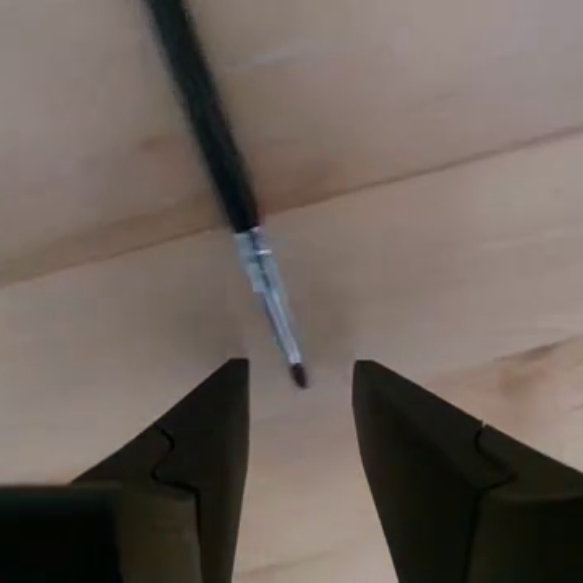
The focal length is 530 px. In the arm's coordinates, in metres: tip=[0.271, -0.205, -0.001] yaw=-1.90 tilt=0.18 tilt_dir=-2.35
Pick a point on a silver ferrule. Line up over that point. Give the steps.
Silver ferrule: pixel (255, 251)
Where the gripper would land: (299, 373)
Gap right in the picture ≈ -0.010 m
Gap up in the picture ≈ 0.028 m
Picture right, in the arm's axes = (cos(yaw), sin(yaw)) = (cos(-1.90), sin(-1.90)) = (-0.323, -0.946)
Picture up, in the arm's axes = (-sin(yaw), cos(yaw)) = (0.946, -0.323)
Move = gap right × picture right + gap up × picture up = -0.010 × (-0.323, -0.946) + 0.028 × (0.946, -0.323) = (0.030, 0.000) m
Goal = tip + move = (0.271, -0.205) + (0.030, 0.000) = (0.301, -0.205) m
Distance to move = √(0.030² + 0.000²) = 0.030 m
Lined up already (within 0.02 m)? 0.030 ≥ 0.02, so no
